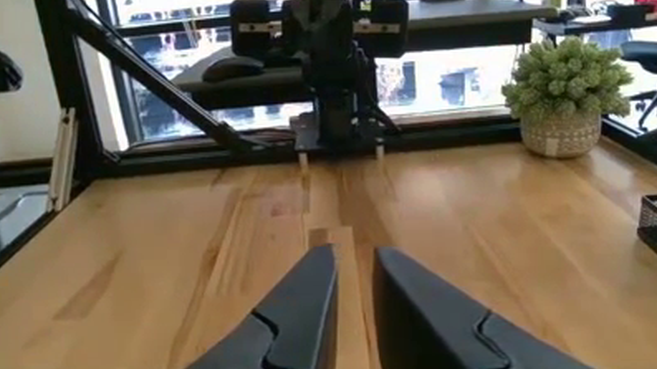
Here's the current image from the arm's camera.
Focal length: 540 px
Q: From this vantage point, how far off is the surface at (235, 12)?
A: About 56 centimeters from the camera.
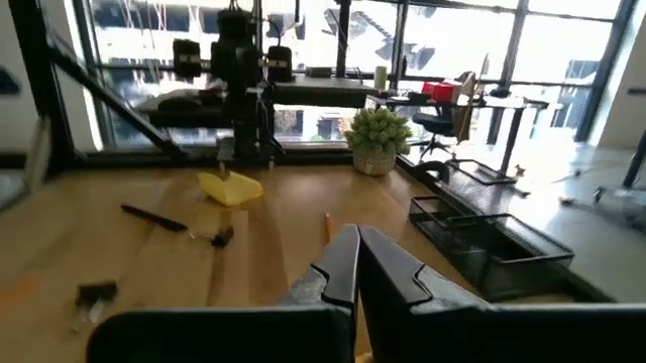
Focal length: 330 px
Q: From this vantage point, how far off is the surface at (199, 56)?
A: About 52 centimeters from the camera.
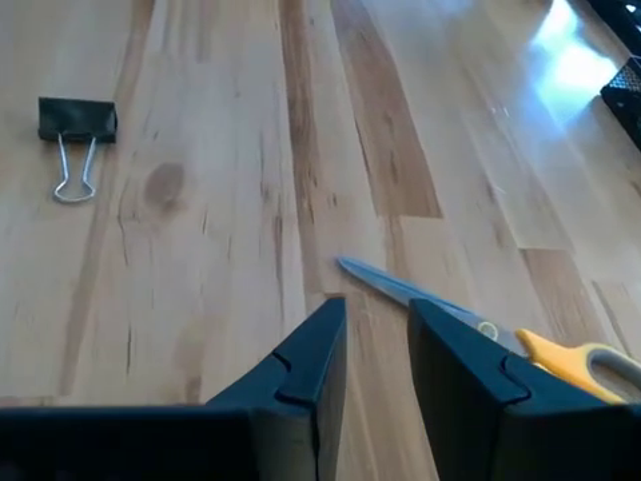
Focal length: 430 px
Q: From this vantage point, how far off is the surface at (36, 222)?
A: About 19 centimeters from the camera.
